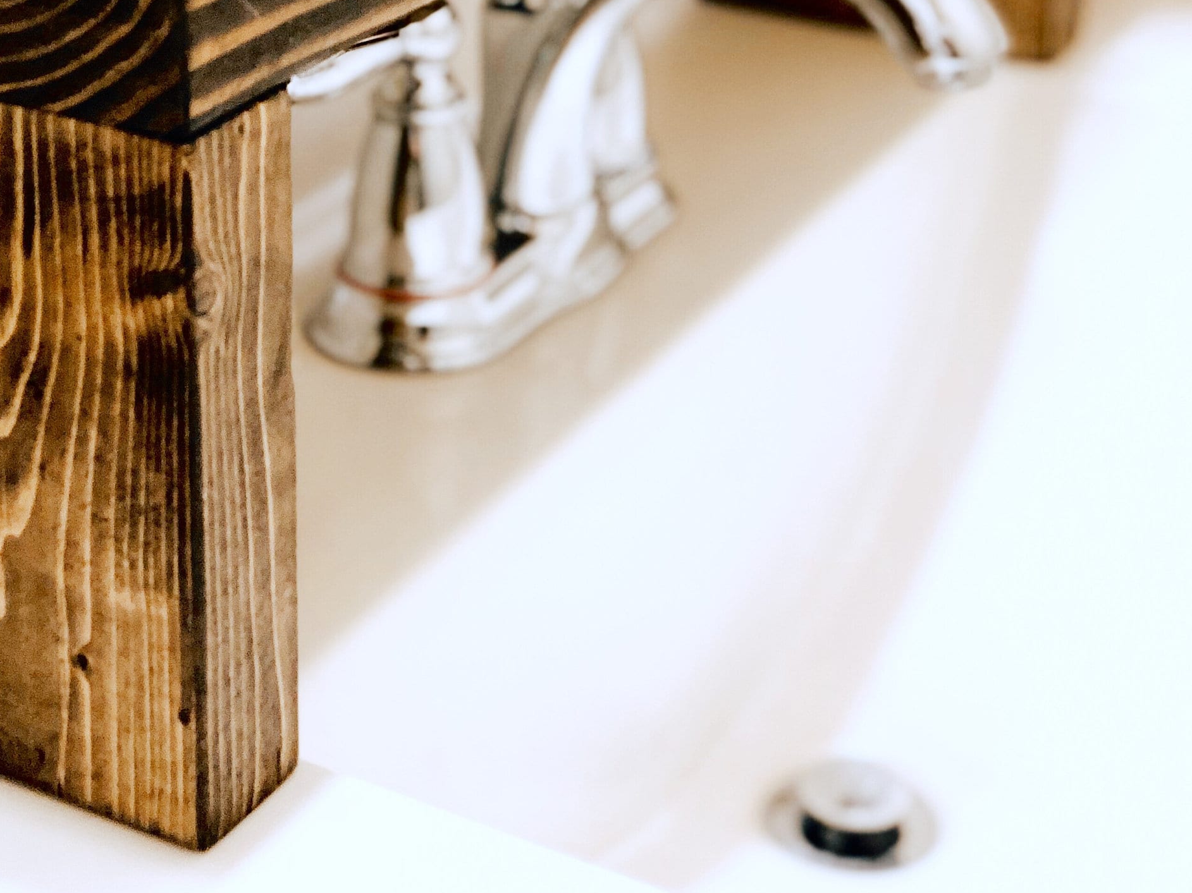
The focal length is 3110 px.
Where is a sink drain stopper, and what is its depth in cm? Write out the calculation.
Pixel: (853, 816)
Edges: (769, 804), (934, 829)
Span in pixels = √((934 − 769)² + (829 − 804)²) = 167 px
Actual span ≈ 4.3 cm
Depth = focal length × actual span ÷ span in pixels = 3110 × 4.3 ÷ 167 = 80.1 cm
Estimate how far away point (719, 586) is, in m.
0.87
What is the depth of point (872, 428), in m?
0.94
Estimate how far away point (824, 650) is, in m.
0.86
